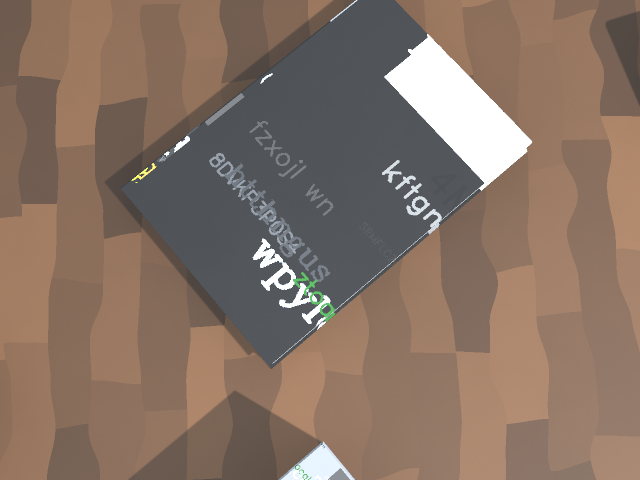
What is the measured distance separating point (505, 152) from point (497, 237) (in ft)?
0.141

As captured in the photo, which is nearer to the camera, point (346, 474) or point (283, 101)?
point (346, 474)

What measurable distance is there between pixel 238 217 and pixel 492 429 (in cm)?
16.1

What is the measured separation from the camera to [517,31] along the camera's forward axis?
0.501m

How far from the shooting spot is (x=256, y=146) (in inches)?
18.71

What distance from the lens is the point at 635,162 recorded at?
48.1 cm

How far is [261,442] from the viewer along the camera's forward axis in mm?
453

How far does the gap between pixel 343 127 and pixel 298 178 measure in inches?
1.39

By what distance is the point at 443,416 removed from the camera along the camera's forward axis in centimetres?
45.3

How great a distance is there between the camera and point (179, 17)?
509 millimetres

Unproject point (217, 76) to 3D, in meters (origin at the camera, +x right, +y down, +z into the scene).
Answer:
(-0.055, -0.087, 0.500)

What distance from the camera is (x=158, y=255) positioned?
47.8 cm

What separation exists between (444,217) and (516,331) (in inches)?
2.65

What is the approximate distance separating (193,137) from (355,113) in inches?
3.29

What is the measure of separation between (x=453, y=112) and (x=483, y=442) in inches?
6.48

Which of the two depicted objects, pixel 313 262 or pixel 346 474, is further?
pixel 313 262

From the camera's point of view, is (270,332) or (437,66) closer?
(270,332)

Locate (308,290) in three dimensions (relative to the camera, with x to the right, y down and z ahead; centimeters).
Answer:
(-0.6, 2.5, 45.6)

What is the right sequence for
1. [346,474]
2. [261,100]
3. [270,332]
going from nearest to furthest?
1. [346,474]
2. [270,332]
3. [261,100]

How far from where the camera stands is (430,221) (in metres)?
0.463

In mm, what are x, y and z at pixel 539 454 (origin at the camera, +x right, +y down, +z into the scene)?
(105, 103, 447)

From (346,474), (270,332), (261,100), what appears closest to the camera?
(346,474)

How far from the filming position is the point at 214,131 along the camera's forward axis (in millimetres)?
478
